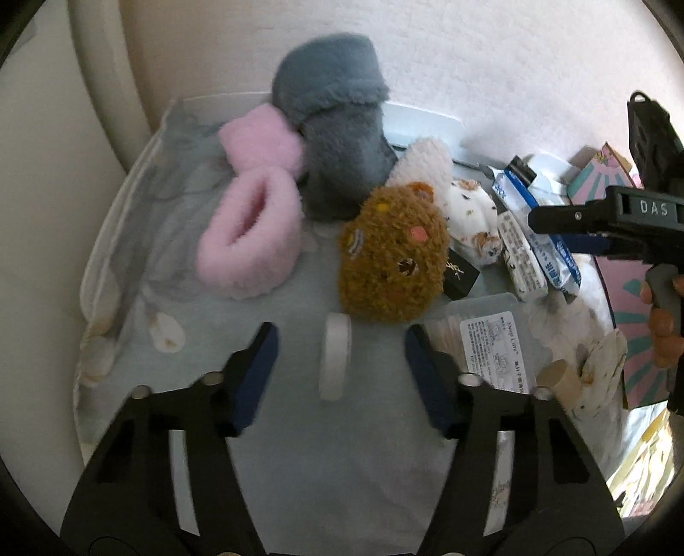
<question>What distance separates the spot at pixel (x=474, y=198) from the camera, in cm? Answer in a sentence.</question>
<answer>The camera is 17.0 cm from the spot at pixel (x=474, y=198).</answer>
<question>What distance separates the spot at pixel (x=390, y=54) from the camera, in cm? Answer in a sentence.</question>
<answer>The camera is 16.1 cm from the spot at pixel (x=390, y=54).</answer>
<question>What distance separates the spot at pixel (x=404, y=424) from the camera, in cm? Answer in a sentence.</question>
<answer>The camera is 12.0 cm from the spot at pixel (x=404, y=424).</answer>
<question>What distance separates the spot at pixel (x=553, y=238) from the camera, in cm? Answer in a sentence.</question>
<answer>The camera is 15.0 cm from the spot at pixel (x=553, y=238).</answer>
